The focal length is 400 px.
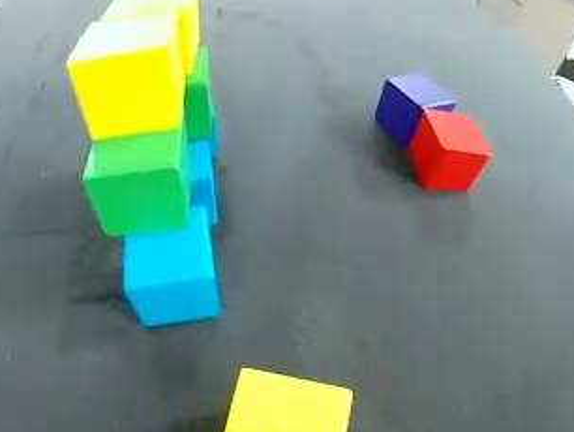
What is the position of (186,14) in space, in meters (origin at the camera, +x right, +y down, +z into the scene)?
(-0.034, -0.074, 0.125)

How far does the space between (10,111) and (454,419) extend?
0.322m

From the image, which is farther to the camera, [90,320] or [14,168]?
[14,168]

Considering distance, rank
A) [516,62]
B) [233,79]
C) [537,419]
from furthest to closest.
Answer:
1. [516,62]
2. [233,79]
3. [537,419]

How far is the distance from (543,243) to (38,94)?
341 mm

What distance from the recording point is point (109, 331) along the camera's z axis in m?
0.138

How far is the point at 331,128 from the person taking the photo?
0.733ft

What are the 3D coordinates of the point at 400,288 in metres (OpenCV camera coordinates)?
(0.049, 0.029, 0.162)

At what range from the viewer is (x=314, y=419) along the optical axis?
0.302 ft

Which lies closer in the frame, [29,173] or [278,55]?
[29,173]

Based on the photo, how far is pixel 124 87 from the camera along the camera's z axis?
0.106 metres

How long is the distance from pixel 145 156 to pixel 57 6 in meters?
0.410

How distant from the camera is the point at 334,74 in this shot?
264 mm

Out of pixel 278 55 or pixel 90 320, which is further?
pixel 278 55

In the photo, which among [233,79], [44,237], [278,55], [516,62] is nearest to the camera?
[44,237]

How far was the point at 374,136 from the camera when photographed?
224 mm

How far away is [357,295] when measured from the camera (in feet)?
0.517

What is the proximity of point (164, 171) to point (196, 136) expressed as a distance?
0.171 ft

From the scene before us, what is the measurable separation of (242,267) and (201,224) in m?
0.033

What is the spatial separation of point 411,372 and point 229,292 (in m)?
0.079

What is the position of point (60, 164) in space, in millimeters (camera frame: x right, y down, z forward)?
(-123, -35, 193)

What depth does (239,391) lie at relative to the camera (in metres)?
0.098

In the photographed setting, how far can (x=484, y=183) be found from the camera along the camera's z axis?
21.3 cm
